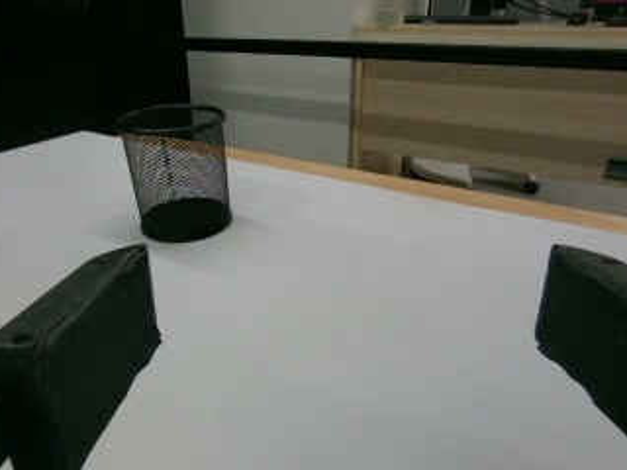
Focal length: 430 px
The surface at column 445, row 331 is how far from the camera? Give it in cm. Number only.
26.1

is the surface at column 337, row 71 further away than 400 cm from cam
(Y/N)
N.

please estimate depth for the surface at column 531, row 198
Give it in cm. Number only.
193.3

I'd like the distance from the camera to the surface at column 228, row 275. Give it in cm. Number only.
31.6

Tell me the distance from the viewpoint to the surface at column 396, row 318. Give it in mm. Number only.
272

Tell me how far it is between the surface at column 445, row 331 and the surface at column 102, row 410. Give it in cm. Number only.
22.4

